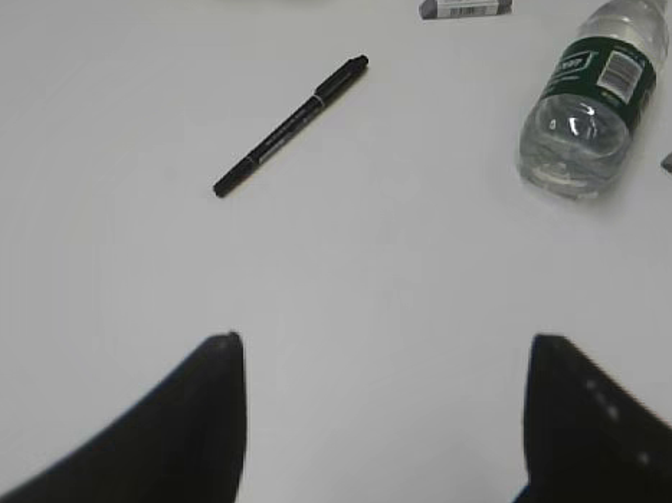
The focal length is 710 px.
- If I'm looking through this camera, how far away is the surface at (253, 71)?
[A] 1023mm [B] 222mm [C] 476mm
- [C] 476mm
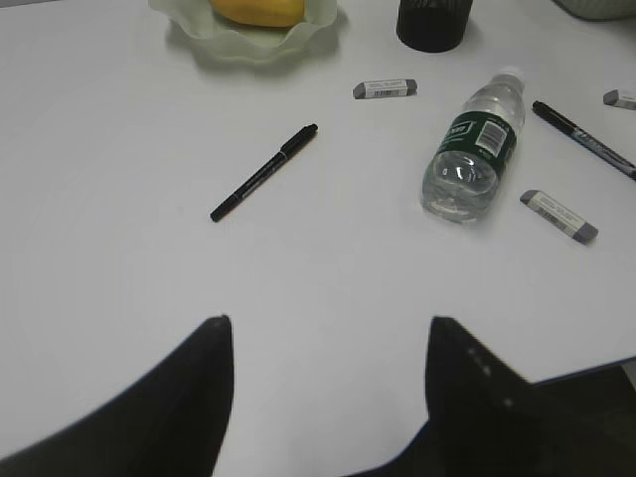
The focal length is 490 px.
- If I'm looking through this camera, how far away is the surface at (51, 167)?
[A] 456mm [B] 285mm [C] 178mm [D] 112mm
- [A] 456mm
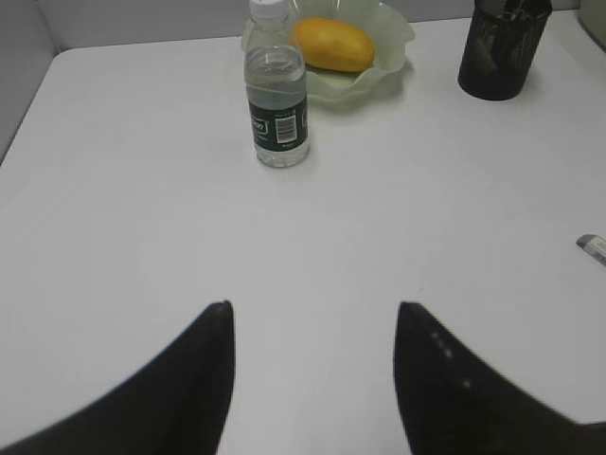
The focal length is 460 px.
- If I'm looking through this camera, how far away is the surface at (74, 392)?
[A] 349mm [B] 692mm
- [A] 349mm
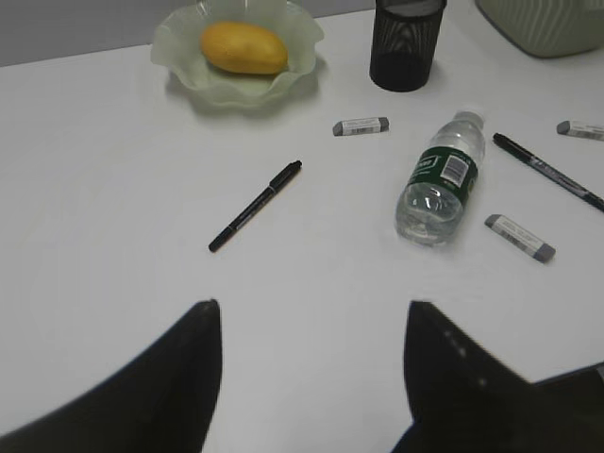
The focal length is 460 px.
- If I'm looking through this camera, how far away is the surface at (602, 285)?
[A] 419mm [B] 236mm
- [A] 419mm
